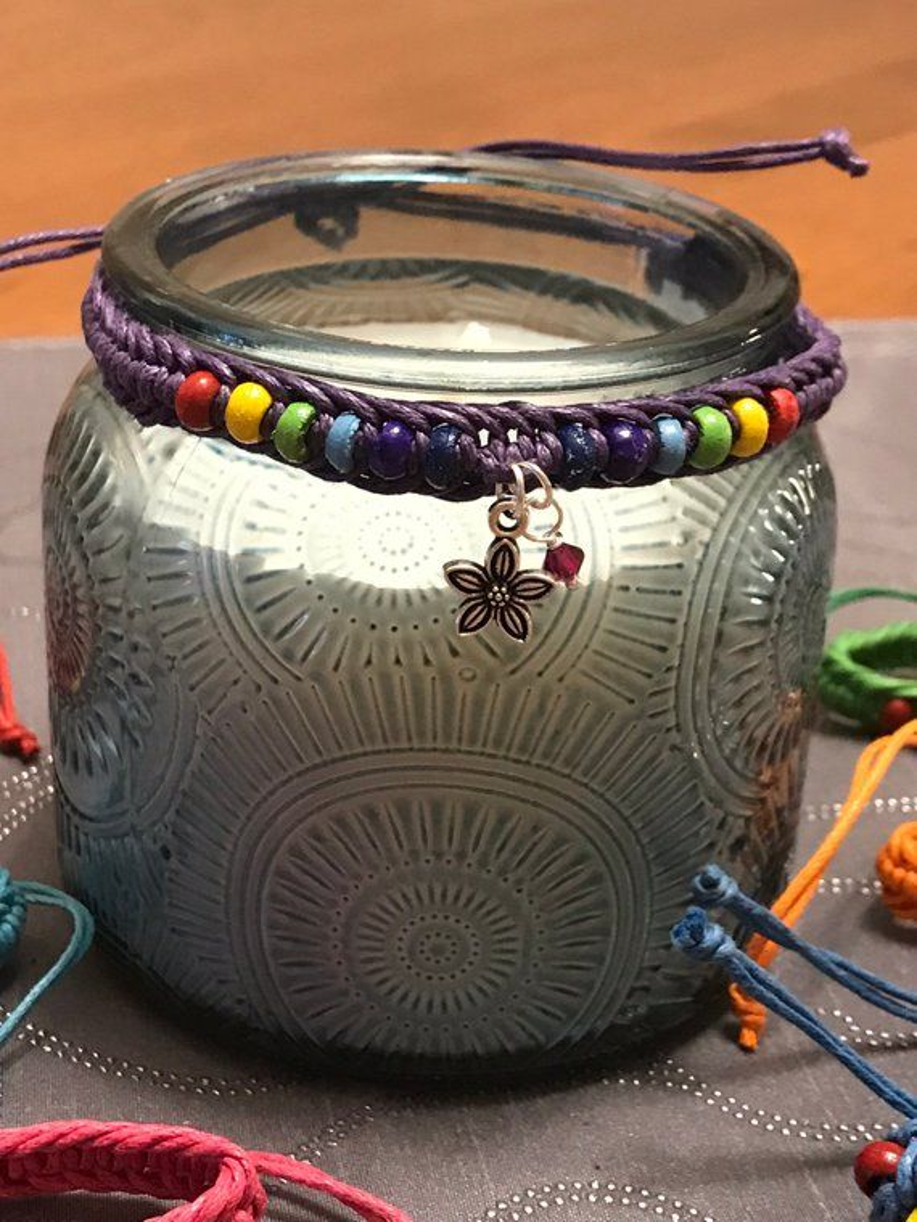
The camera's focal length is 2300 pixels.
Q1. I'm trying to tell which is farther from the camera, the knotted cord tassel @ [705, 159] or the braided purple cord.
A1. knotted cord tassel

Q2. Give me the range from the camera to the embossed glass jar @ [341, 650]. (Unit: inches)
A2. 9.8

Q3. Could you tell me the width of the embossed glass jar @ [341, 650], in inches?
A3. 3.4

